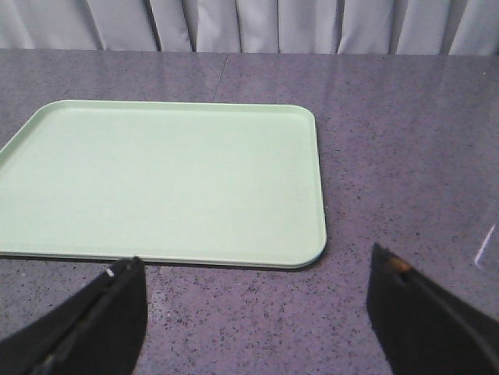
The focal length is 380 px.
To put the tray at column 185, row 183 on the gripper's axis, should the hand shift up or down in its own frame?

down

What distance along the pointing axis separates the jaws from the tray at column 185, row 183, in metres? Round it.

0.29

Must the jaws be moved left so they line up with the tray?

Yes.

